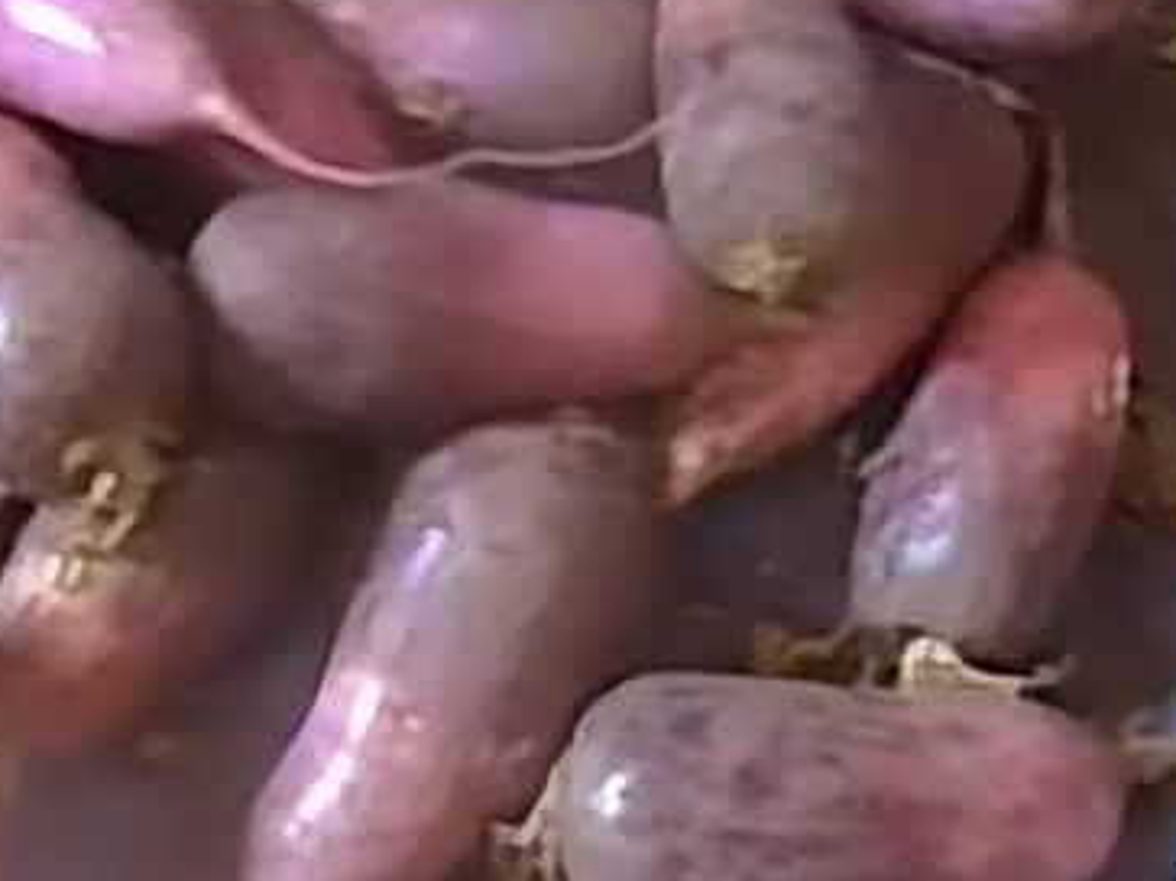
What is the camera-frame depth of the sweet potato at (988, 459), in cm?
74.3
